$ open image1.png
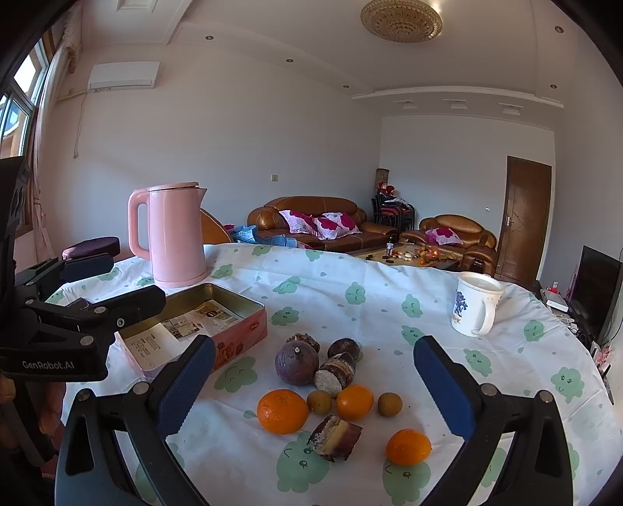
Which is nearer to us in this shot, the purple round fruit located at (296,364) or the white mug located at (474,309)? The purple round fruit
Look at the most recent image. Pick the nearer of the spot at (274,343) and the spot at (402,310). The spot at (274,343)
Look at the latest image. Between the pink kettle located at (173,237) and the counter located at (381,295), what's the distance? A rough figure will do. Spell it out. Eighteen inches
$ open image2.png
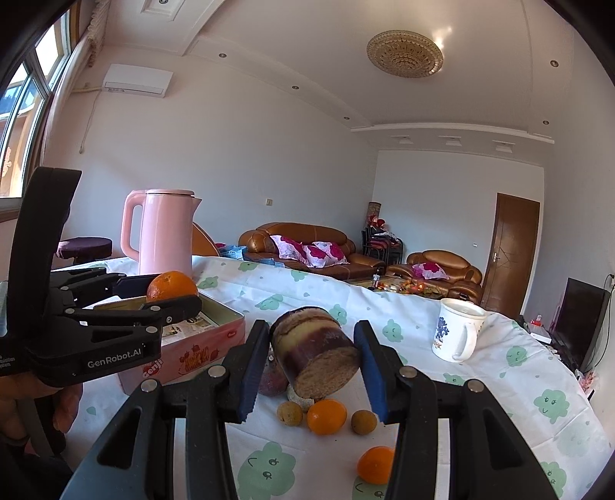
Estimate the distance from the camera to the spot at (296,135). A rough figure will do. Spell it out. One hundred twenty-four inches
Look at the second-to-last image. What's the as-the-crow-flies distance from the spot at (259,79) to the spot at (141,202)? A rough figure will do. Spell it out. One hundred nineteen inches
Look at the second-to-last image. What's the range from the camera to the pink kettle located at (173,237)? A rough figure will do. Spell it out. Eighteen inches
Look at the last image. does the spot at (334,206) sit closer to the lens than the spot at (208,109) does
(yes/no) No
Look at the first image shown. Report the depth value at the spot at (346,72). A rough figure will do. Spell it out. One hundred four inches
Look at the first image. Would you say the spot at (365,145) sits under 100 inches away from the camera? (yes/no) No
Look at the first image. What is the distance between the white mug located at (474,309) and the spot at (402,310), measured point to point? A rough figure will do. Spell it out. Six inches
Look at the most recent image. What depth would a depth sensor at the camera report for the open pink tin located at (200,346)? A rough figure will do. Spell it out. Ten inches
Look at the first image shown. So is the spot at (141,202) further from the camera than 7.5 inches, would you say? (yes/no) Yes
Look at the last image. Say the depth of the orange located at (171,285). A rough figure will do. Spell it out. Six inches
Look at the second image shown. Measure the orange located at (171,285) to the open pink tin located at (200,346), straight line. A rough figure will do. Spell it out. Five inches
